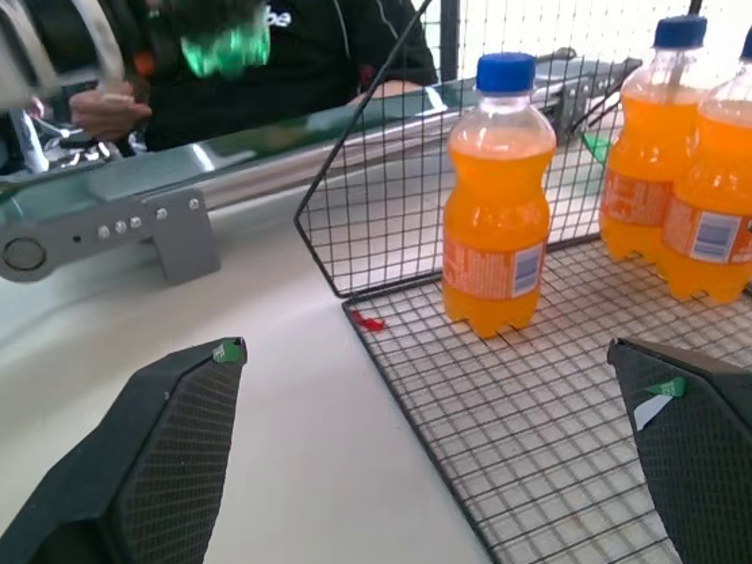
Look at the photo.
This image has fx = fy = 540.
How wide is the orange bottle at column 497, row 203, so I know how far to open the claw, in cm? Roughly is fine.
I'd say 5 cm.

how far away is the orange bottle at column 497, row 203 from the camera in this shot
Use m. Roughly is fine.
0.29 m.

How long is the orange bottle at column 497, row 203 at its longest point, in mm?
About 162 mm, I think.

